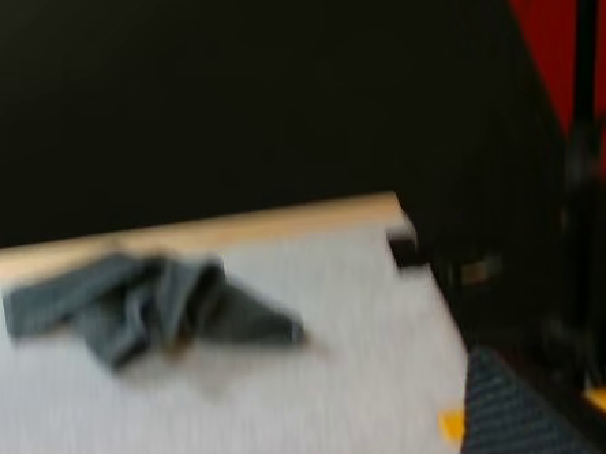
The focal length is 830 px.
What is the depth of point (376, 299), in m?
0.735
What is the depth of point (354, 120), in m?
1.328
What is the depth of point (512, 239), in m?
1.418
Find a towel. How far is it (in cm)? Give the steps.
Location: (130, 306)
Opposite edges: (8, 326), (248, 293)
Size in the image = √((248 - 8)² + (326 - 293)²) = 242 px
True size ≈ 22.5 cm
Depth = focal length × true size / size in the image = 830 × 22.5 / 242 = 77.2 cm
